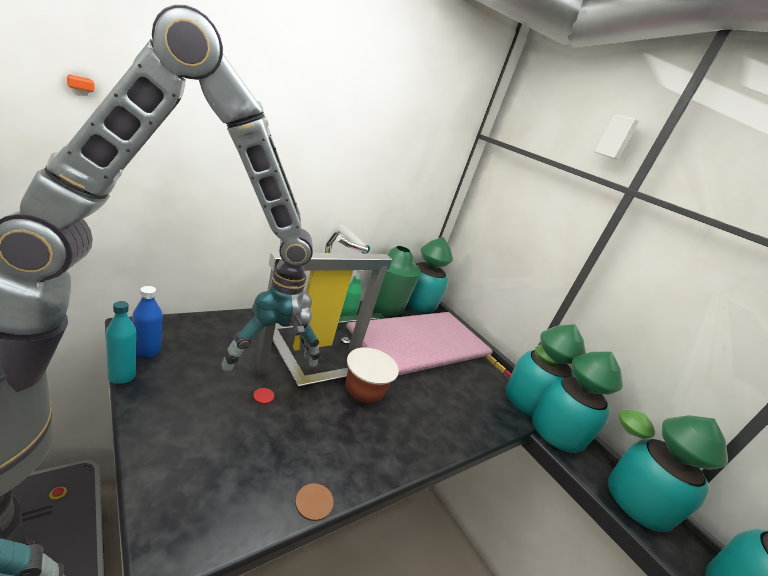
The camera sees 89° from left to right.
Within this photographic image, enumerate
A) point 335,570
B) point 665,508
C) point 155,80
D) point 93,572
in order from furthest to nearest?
point 335,570, point 93,572, point 665,508, point 155,80

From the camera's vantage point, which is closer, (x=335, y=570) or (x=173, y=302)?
(x=173, y=302)

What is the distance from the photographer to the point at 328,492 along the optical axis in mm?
960

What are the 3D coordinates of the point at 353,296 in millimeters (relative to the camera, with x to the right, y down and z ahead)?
(-128, 36, 1647)

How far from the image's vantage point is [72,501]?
4.490ft

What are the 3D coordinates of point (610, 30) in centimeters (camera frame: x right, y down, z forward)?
(71.5, -81.3, 123.6)

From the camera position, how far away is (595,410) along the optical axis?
1.277 m

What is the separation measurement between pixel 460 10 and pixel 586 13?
43.9 cm

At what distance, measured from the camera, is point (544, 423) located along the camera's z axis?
4.474 feet

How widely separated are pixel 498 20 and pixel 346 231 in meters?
1.048

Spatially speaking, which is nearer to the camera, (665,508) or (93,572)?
(665,508)

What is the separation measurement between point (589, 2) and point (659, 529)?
1.621 meters

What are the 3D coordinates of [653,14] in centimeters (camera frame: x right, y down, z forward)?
(78.3, -79.4, 113.6)

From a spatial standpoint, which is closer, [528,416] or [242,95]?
[242,95]

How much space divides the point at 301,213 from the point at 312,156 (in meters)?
0.223

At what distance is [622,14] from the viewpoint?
1.185m

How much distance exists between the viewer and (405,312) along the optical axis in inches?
74.22

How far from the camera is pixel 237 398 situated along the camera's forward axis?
113.9 cm

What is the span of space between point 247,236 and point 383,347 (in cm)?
66.4

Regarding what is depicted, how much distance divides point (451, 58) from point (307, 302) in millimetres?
1155

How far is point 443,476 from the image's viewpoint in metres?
1.135

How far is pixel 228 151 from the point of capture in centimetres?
127.5

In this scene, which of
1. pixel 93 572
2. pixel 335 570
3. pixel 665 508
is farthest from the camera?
pixel 335 570
